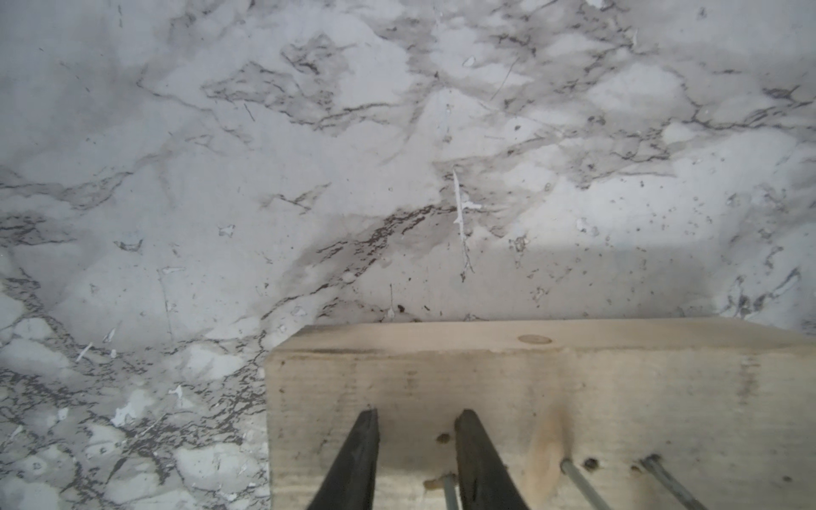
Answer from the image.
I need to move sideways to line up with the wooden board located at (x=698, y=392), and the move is 87 millimeters to the right.
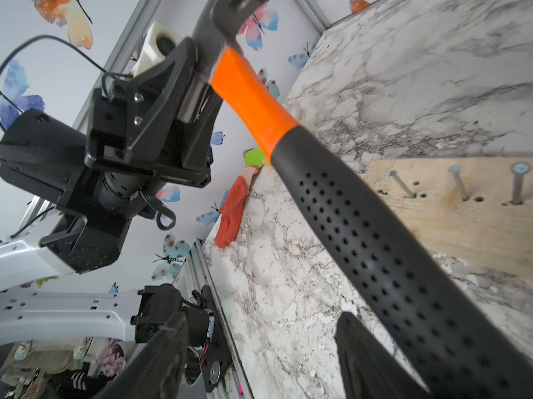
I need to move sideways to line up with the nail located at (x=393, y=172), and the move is 125 millimeters to the right.
